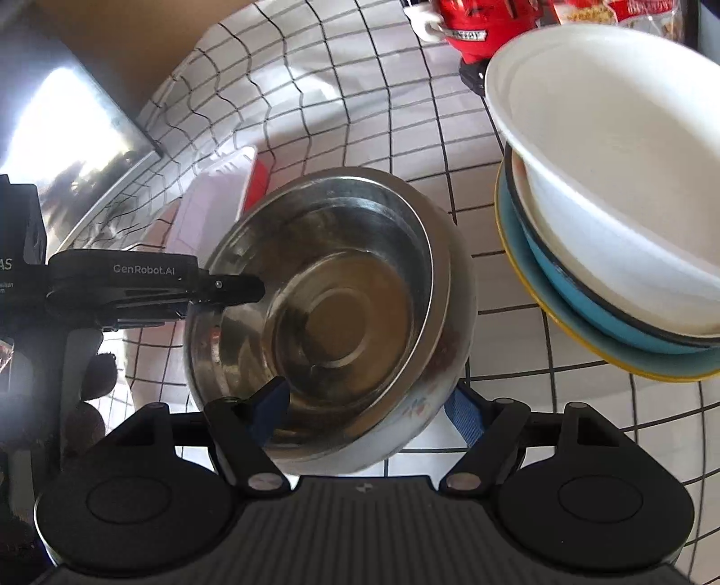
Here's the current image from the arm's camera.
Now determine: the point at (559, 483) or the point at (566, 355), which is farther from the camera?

Measured from the camera, the farther of the point at (559, 483) and the point at (566, 355) is the point at (566, 355).

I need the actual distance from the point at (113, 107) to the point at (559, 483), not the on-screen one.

The point at (113, 107) and the point at (559, 483) sit about 45.8 cm from each other.

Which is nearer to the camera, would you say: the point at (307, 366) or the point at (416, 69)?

Of the point at (416, 69) and the point at (307, 366), the one nearer the lens is the point at (307, 366).

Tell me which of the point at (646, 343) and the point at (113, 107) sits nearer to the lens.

The nearer to the camera, of the point at (646, 343) and the point at (113, 107), is the point at (646, 343).

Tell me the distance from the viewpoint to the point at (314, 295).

The distance from the camera to the point at (314, 295) is 20.1 cm.

